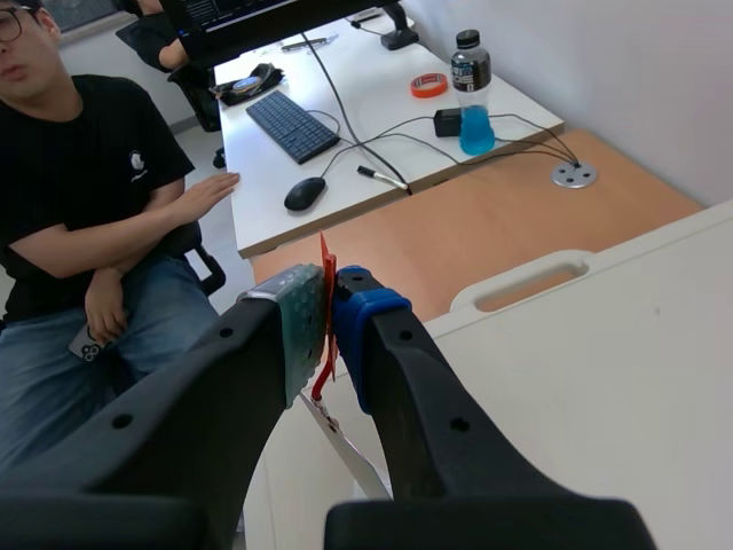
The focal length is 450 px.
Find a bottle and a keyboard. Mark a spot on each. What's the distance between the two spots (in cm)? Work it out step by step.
Bottle: pixel (472, 60), depth ≈ 75.3 cm
Keyboard: pixel (304, 138), depth ≈ 106.9 cm
Offset across the image ≈ 33.5 cm
Depth offset = 106.9 − 75.3 = 31.6 cm
Straight-line distance = √(offset across the image² + depth offset²) = √(33.5² + 31.6²) = 46.1 cm
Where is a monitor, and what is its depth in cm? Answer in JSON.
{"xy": [218, 29], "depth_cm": 107.1}
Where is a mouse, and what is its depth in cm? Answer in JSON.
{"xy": [301, 197], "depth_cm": 89.1}
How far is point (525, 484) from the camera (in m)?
0.055
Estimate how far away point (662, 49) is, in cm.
63.9
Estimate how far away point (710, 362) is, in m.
0.306
